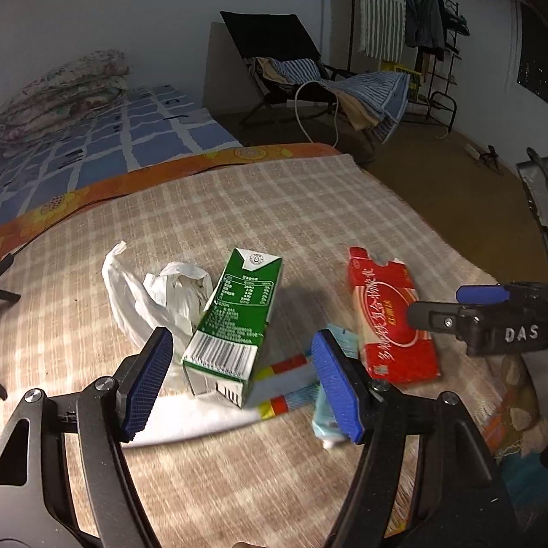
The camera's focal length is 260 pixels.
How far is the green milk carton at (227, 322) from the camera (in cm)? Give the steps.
Physical span ≈ 4.3 cm
Edges: (202, 315), (265, 333)
Apparent span = √((265 - 202)² + (333 - 315)²) = 66 px
Distance = focal length × physical span / apparent span = 260 × 4.3 / 66 = 16.9 cm
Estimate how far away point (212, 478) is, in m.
0.147
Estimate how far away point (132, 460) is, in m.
0.152
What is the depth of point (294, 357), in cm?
21.2
